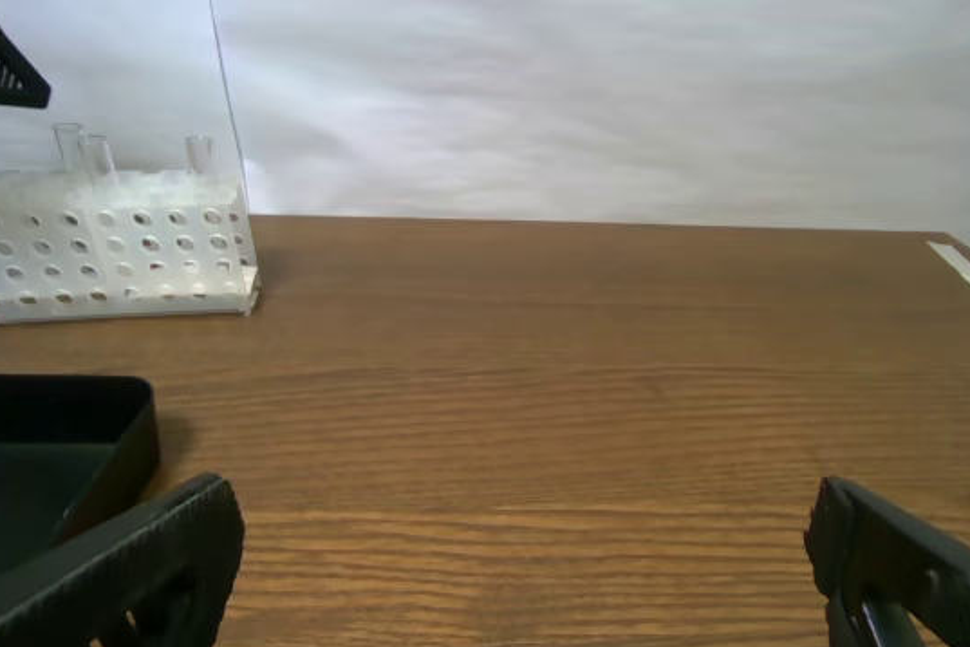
Q: how far are the fingertips from the black tray at (53,452) in cm? Digits only.
34.2
